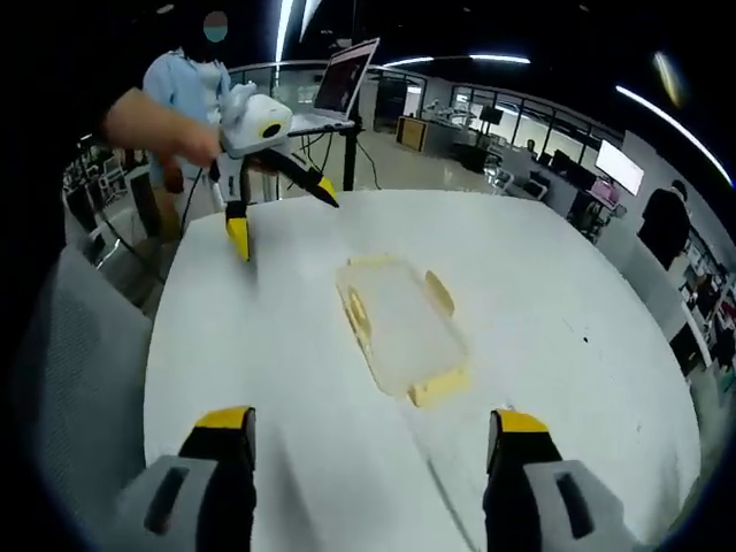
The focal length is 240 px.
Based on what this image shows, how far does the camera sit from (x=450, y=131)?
12.594ft

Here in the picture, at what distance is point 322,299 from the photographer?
0.277 m

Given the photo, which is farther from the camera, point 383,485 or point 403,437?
point 403,437

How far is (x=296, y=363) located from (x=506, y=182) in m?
2.782

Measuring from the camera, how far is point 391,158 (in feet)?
11.995

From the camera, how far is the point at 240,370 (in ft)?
0.657

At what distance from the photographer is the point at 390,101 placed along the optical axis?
4659 mm

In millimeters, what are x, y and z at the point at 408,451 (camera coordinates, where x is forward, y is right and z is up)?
(169, 32, -130)

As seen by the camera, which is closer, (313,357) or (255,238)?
(313,357)

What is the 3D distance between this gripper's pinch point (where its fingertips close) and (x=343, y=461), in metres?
0.089

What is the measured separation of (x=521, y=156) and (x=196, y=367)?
329.7 centimetres

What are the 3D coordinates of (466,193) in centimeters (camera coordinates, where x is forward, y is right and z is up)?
(61.9, 28.0, 29.4)

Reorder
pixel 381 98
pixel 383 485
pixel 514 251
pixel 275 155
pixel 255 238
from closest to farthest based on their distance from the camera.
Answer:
pixel 383 485, pixel 275 155, pixel 255 238, pixel 514 251, pixel 381 98

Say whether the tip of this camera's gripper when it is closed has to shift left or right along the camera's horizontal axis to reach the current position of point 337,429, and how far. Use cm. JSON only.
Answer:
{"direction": "left", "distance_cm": 3.8}

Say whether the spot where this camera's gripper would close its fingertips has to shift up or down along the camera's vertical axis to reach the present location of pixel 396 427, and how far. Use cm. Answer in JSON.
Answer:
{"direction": "down", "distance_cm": 5.8}

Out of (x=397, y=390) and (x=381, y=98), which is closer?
(x=397, y=390)

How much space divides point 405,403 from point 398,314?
10.4 centimetres

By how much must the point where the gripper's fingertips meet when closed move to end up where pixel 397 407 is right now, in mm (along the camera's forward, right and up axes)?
(69, 13, -45)

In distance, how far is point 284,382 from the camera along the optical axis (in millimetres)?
201

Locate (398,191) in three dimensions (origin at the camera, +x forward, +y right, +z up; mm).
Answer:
(541, 68, 249)

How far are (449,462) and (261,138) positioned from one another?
14.55 inches

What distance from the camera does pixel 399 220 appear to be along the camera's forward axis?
1.425 feet

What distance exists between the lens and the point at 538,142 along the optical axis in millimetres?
3476

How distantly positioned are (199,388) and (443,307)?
0.281 m

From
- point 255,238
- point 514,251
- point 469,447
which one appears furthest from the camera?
point 514,251

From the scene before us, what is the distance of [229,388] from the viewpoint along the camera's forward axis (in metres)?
0.185

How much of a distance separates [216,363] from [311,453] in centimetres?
12.7
